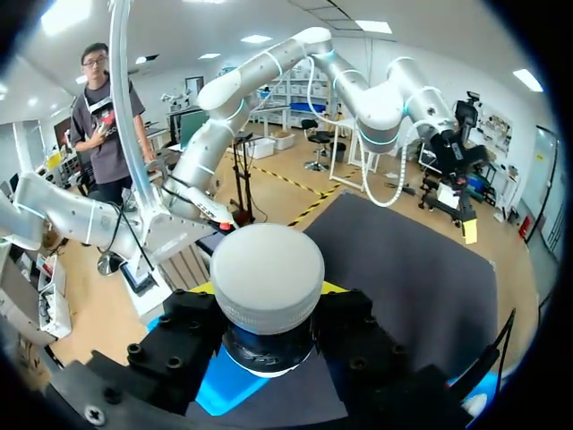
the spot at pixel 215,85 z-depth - 43.3 cm
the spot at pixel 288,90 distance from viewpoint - 398.9 cm
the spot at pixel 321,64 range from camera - 44.9 cm
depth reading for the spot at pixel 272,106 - 300.5 cm
